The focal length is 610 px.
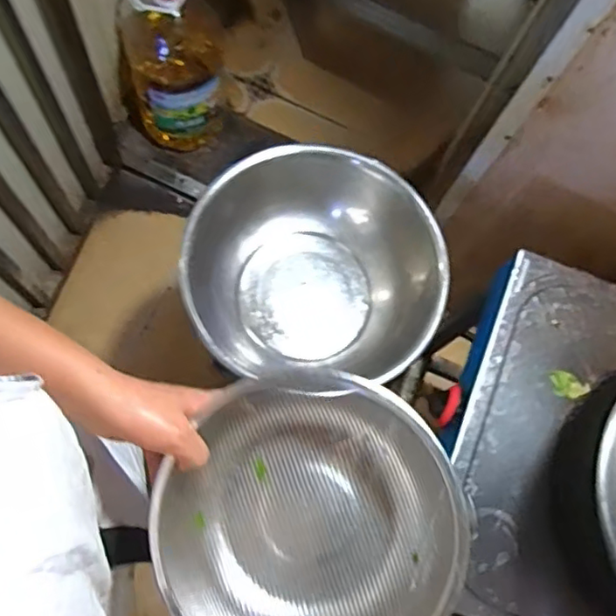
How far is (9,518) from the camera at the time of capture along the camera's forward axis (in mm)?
257

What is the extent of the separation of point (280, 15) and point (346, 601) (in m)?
1.524

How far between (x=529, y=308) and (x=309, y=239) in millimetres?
324

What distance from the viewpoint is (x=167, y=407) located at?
429 mm

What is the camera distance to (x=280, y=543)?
498 mm

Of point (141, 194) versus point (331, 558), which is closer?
point (331, 558)

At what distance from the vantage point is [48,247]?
1178mm

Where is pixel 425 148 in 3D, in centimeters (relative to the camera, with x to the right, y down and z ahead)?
(27.4, -37.2, 148.7)

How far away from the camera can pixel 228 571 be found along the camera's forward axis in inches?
18.32

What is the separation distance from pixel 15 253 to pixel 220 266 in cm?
47.5

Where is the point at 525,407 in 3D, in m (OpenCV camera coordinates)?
(0.250, 0.116, 0.724)

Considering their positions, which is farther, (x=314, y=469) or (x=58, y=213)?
(x=58, y=213)

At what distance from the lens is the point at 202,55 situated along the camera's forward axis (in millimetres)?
1359

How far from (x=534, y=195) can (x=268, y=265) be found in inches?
15.68

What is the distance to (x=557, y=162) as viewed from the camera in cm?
85.2

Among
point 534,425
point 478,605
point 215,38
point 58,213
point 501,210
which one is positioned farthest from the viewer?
point 215,38

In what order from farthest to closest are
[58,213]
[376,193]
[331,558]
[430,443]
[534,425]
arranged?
[58,213] > [376,193] > [534,425] > [331,558] > [430,443]

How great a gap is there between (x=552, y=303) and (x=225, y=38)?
1.035 metres

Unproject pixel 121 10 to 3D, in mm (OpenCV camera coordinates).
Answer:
(-371, -586, 1212)

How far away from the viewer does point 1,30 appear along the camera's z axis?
97.3cm

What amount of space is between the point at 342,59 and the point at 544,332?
1031 millimetres

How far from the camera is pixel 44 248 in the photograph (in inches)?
46.38

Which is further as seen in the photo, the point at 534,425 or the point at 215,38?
the point at 215,38
